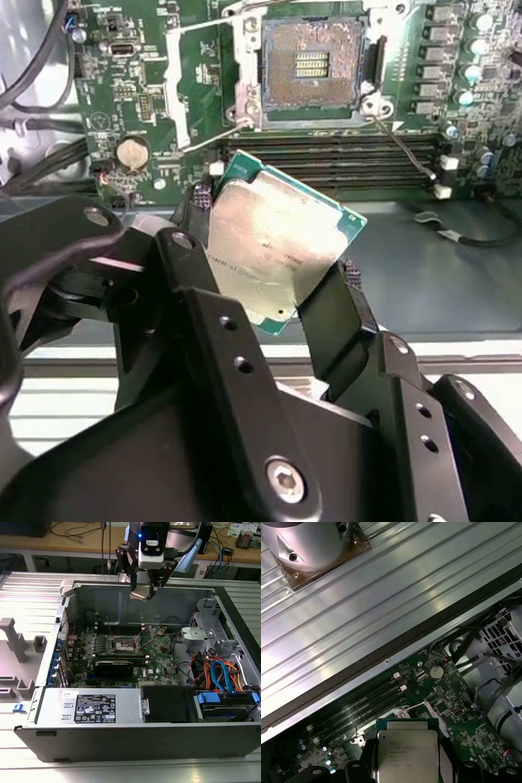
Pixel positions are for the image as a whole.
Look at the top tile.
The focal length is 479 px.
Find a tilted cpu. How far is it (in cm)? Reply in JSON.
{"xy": [278, 253], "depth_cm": 15.3}
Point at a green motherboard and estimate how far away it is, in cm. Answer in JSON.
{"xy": [473, 149], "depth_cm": 30.6}
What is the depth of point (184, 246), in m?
0.119
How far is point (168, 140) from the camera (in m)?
0.309
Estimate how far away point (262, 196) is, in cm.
14.8
